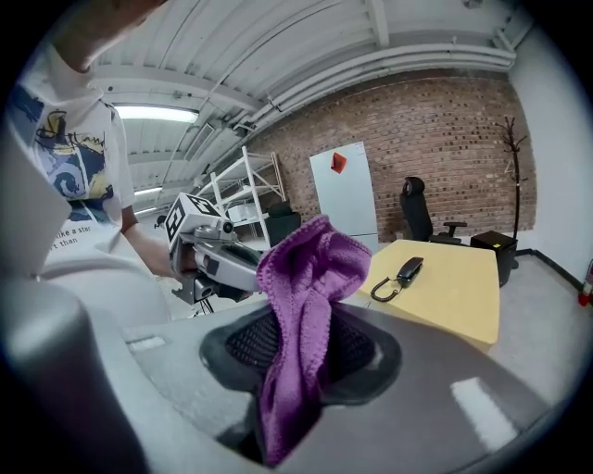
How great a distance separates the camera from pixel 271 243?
1718 mm

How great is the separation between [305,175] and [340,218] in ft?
3.330

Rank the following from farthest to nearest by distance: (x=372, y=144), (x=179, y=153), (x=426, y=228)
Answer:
(x=179, y=153)
(x=372, y=144)
(x=426, y=228)

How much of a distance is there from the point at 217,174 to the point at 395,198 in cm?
363.4

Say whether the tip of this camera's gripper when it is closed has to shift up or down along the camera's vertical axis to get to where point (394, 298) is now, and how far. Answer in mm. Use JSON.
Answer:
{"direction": "down", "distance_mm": 153}

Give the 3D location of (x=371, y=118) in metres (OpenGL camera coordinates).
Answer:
(0.845, 1.395, -1.267)

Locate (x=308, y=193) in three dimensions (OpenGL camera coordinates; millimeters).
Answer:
(120, 620, -2003)

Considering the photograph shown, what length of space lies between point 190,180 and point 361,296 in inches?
218.23

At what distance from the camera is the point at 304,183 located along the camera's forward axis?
1.987 meters

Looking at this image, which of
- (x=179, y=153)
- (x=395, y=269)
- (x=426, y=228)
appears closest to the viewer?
(x=395, y=269)

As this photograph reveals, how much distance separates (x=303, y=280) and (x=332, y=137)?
2.011 metres

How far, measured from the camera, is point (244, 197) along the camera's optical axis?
231.4cm

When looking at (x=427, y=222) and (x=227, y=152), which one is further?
(x=227, y=152)

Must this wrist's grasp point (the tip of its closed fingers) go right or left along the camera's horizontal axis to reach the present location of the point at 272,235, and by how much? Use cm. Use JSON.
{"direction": "left", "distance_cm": 32.6}

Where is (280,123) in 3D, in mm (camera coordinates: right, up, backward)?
(-308, 1750, -1841)

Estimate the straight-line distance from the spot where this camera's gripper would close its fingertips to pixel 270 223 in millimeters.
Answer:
1661

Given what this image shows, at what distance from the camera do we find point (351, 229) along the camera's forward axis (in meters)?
1.262

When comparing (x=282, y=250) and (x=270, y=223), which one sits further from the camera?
(x=270, y=223)

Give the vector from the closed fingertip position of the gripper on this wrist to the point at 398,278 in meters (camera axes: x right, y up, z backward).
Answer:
(0.343, -0.094, -0.301)

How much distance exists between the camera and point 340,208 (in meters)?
1.251

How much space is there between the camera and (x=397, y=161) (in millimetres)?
1311

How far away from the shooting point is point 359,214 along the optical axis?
1186 millimetres

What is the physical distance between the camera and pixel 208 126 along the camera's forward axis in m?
1.565

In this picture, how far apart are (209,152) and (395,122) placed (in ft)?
10.049

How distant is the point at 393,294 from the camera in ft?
1.273

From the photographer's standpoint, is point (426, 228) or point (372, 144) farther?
point (372, 144)

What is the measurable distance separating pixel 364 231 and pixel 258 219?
126.7 cm
